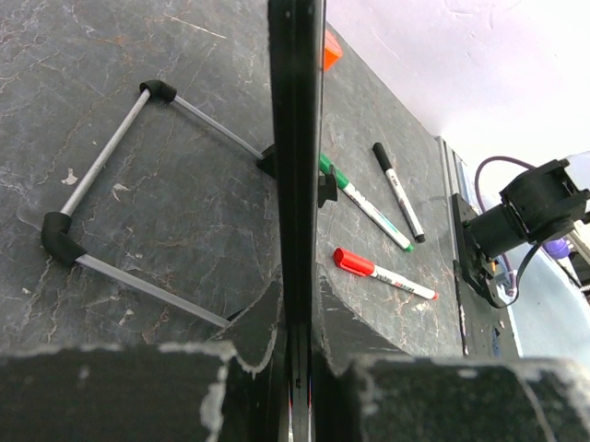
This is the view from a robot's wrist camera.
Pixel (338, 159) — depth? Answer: About 42.6 cm.
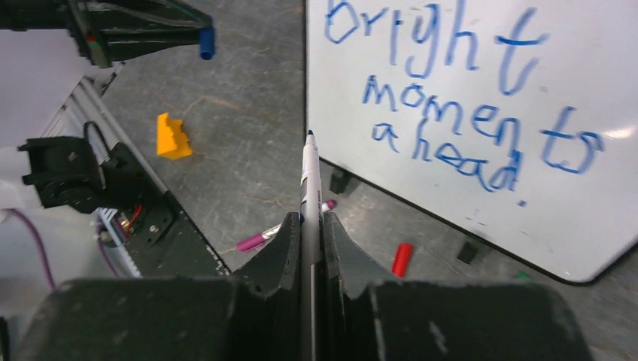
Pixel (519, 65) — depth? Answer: About 20.6 cm.
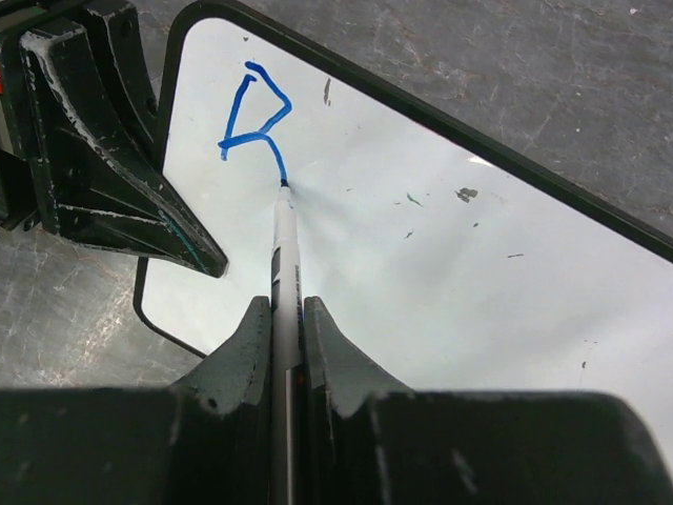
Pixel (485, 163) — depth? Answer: About 15.1 cm.
